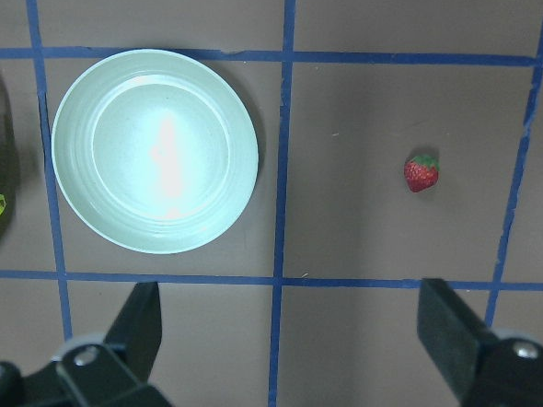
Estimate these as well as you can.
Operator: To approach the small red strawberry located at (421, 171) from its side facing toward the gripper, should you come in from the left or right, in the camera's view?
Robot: left
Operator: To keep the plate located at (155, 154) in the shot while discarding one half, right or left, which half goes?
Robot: right
